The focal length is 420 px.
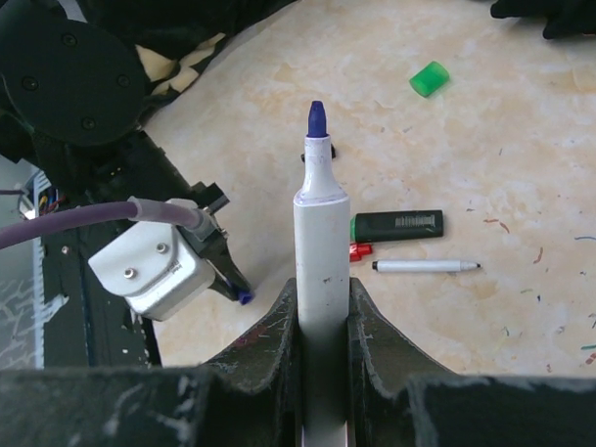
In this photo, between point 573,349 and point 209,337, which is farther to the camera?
point 209,337

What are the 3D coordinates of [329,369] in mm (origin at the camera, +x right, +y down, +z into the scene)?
(8, 37, 105)

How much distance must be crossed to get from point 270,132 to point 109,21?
0.802 ft

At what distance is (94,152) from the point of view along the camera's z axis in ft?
0.885

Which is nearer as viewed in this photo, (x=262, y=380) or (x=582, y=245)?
(x=262, y=380)

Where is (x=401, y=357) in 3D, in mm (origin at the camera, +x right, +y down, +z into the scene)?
(20, 26, 79)

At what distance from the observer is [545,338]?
0.897 feet

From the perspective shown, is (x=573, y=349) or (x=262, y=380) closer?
(x=262, y=380)

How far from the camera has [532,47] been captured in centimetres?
38.6

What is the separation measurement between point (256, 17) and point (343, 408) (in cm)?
58.3

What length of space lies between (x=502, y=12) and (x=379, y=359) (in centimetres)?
42.0

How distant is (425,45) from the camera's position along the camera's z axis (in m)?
0.444

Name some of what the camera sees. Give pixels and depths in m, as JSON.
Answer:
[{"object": "black-barrelled marker", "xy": [397, 225], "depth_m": 0.346}, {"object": "white-barrelled pen", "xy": [320, 227], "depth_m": 0.092}, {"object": "green cap", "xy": [431, 78], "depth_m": 0.404}, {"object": "white pen", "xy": [425, 266], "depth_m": 0.327}]

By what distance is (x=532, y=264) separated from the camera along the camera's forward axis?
299 mm

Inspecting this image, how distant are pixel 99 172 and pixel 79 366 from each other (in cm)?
24.7

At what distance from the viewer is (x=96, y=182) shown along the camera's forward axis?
281mm

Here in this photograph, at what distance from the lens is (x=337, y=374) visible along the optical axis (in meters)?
0.106

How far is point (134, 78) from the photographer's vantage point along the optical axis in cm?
22.1
